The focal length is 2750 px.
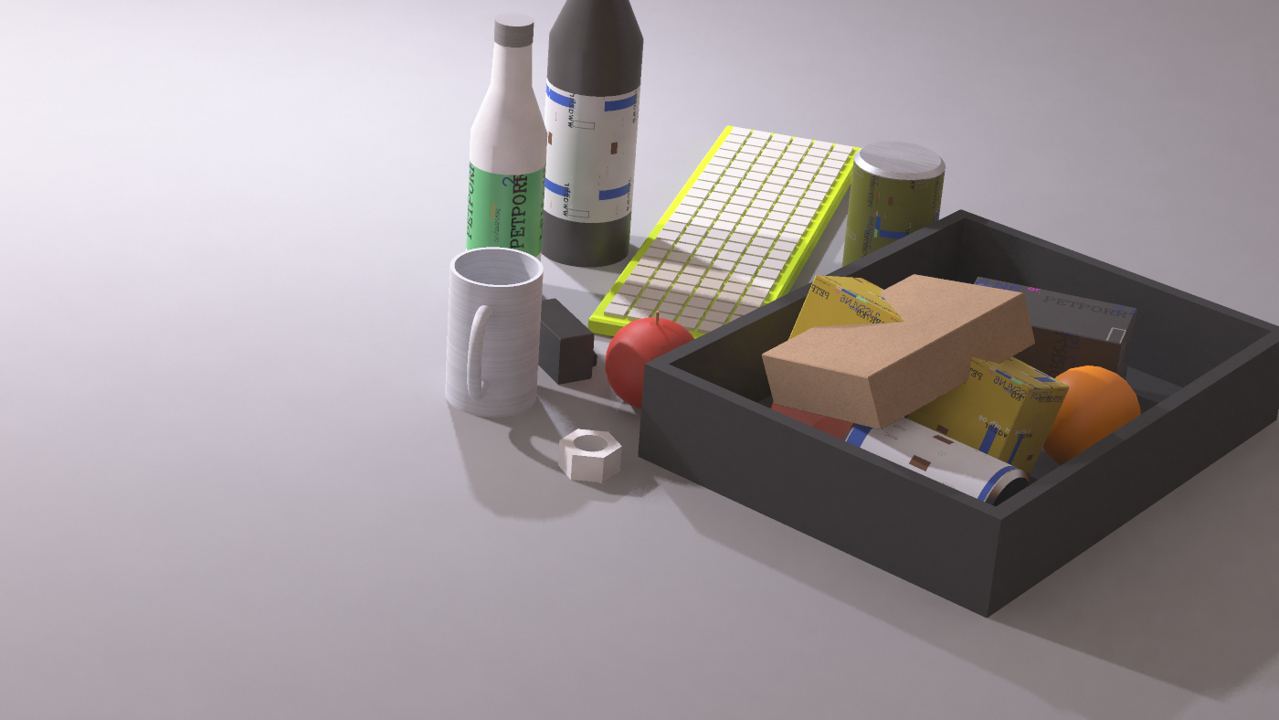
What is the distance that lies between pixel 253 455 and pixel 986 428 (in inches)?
20.20

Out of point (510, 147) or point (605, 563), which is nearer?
point (605, 563)

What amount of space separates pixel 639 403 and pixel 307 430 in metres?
0.243

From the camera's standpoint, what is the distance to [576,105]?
2189mm

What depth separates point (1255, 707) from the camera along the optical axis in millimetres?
1734

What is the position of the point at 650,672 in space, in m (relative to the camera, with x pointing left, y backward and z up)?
(-0.007, -1.725, -0.196)

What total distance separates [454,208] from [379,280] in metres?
0.157

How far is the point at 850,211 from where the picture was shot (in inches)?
87.80

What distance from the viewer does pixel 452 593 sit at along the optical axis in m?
1.793

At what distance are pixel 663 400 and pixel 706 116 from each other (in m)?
0.678

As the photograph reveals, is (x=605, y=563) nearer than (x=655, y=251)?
Yes

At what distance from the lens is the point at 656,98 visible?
2.597 meters

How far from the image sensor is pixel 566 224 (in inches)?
88.09

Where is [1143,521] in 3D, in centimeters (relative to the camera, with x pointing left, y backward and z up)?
(-35.5, -193.7, -11.4)

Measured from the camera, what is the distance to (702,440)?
192.6 centimetres

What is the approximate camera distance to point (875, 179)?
7.199 feet

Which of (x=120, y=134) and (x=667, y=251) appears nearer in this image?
(x=667, y=251)
